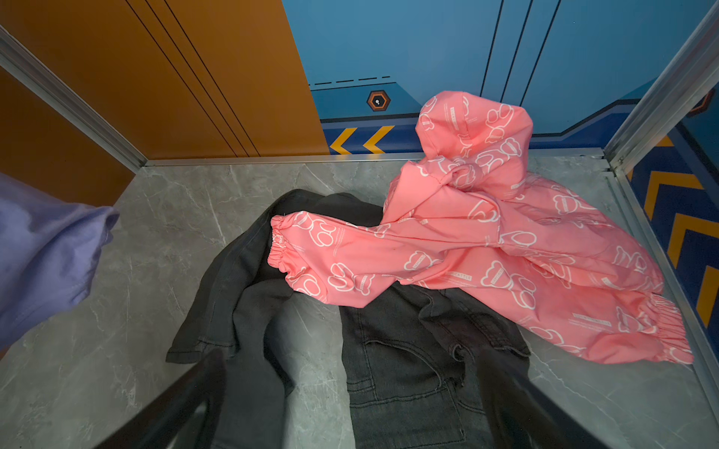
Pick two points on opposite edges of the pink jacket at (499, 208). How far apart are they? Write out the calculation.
Actual size ≈ 26.8 cm
Edge pixels: (480, 300), (521, 108)
Size in the image = √((521 - 480)² + (300 - 108)²) = 196 px
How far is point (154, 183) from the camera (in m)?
0.68
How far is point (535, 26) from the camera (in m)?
0.37
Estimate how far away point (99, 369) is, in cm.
44.0
